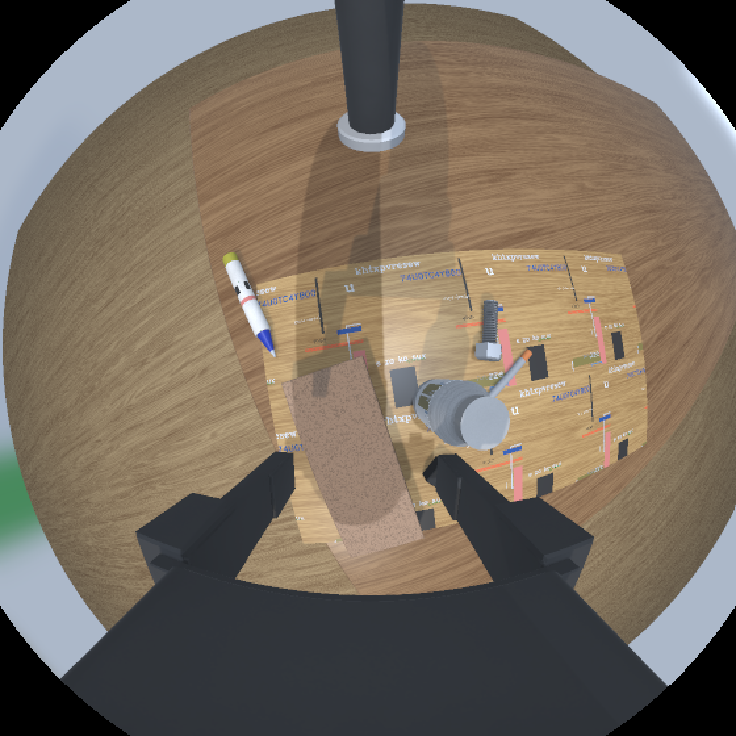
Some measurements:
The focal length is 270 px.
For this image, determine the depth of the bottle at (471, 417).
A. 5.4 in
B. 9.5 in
A. 5.4 in
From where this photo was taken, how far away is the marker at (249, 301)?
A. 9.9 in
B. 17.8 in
A. 9.9 in
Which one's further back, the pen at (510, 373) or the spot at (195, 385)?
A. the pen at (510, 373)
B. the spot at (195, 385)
B. the spot at (195, 385)
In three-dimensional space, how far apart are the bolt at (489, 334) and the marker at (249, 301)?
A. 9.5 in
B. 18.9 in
A. 9.5 in
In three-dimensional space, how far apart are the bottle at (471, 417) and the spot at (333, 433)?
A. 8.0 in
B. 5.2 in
B. 5.2 in
